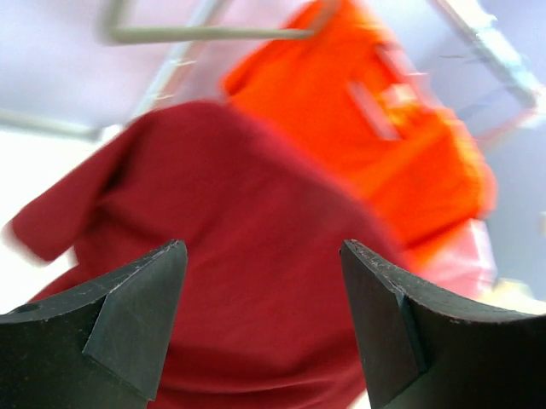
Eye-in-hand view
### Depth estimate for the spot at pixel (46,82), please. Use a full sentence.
The camera sees the spot at pixel (46,82) at a depth of 0.509 m.

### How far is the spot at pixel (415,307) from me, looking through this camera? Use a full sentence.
Measured from the camera, the spot at pixel (415,307) is 0.075 m away.

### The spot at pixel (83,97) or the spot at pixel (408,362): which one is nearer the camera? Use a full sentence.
The nearer to the camera, of the spot at pixel (83,97) and the spot at pixel (408,362), is the spot at pixel (408,362).

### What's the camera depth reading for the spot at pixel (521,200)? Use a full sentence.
The spot at pixel (521,200) sits 0.631 m from the camera.

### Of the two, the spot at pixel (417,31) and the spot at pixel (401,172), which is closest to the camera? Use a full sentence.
Measured from the camera, the closer of the spot at pixel (417,31) and the spot at pixel (401,172) is the spot at pixel (401,172).

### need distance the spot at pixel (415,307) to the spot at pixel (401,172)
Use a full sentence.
Taking depth into account, the spot at pixel (415,307) and the spot at pixel (401,172) are 0.361 m apart.

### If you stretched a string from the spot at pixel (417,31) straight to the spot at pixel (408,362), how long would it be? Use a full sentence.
distance from the spot at pixel (417,31) to the spot at pixel (408,362) is roughly 0.787 m

